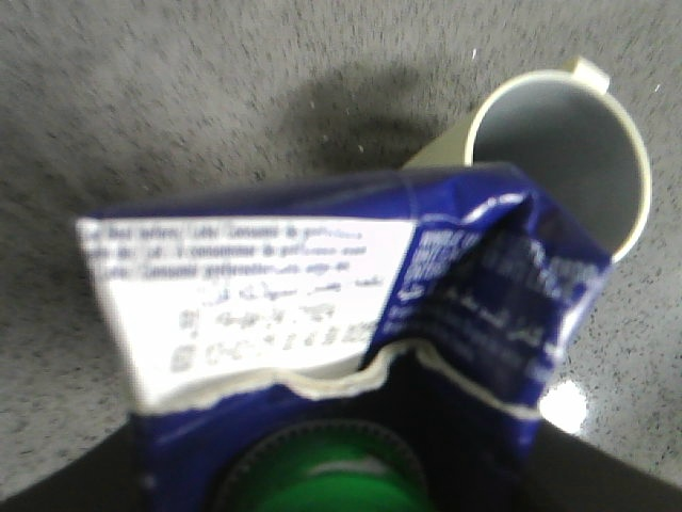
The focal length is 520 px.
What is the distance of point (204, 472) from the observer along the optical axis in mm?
72

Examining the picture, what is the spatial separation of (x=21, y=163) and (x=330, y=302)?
249mm

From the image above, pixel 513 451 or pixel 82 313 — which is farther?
pixel 82 313

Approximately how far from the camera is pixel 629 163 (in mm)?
212

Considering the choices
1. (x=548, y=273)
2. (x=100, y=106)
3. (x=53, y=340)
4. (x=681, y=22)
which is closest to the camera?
(x=548, y=273)

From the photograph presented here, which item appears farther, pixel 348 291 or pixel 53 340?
pixel 53 340

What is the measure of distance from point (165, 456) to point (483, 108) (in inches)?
7.01

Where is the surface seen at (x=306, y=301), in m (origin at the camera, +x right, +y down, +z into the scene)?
(-0.004, 0.009, 0.066)

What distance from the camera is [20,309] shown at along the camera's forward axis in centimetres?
24.9

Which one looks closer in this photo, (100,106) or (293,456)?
(293,456)

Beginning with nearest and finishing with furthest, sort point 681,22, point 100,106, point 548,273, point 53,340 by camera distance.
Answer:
point 548,273
point 53,340
point 100,106
point 681,22

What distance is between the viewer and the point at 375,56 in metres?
0.306

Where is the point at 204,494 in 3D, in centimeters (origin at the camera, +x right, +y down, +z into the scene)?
(-1.9, 3.7, 7.4)

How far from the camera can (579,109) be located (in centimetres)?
22.0

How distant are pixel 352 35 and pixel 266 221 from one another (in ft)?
0.893

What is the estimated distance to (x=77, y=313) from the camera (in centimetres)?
25.5

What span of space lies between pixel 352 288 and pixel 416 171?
0.018 metres

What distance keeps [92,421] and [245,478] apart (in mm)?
213

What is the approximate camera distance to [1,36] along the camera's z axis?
265mm

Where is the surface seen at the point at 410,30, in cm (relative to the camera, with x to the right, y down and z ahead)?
(4.1, -11.9, 30.9)

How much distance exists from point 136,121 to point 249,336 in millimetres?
240

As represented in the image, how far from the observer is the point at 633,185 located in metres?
0.209

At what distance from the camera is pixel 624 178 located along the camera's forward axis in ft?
0.699
